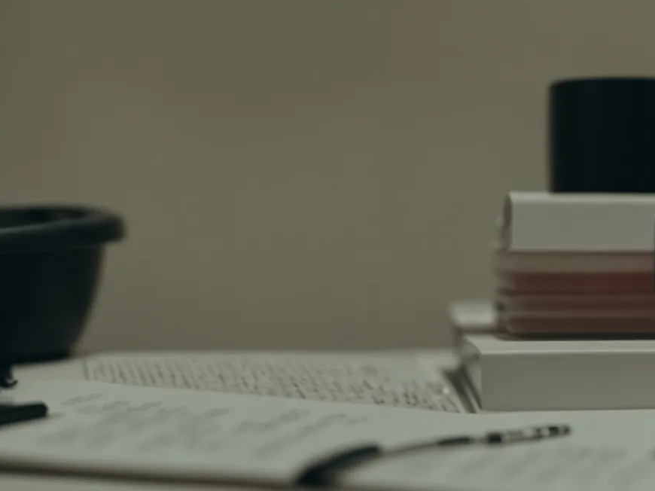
Question: Estimate the distance from the camera to the open notebook at <282, 374>.
Answer: About 1.14 m.

Question: how far is it the black cylindrical container at <626, 136> to the open notebook at <282, 374>
Answer: Looks like 0.23 m.

Question: What's the camera depth reading for the black cylindrical container at <626, 136>?
Answer: The camera is 1.17 m from the black cylindrical container at <626, 136>.

Question: How far from the camera would you say the point at <523, 44> is?
Answer: Maybe 1.44 m.

Question: What is the distance between the camera and the point at <394, 106>?
Answer: About 1.43 m.

Question: Is it the case that the point at <616, 300> is closer to the camera than the point at <522, 149>?
Answer: yes

Question: How far are the point at <523, 44> and the point at <616, 300> from each other?
Answer: Approximately 0.35 m.

